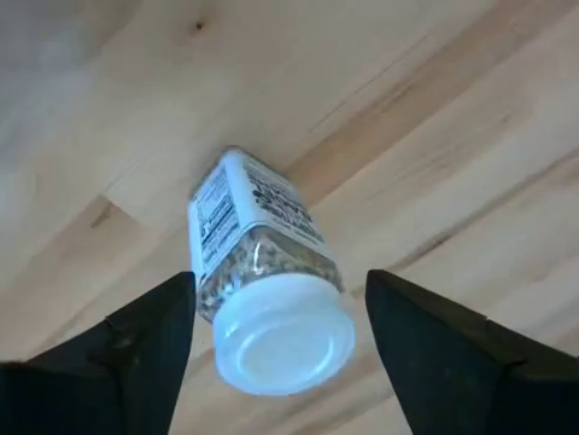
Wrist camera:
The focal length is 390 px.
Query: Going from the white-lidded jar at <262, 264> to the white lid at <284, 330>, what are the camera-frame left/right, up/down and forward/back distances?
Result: right by 6 mm; down by 18 mm; back by 10 mm
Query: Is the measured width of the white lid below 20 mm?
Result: no
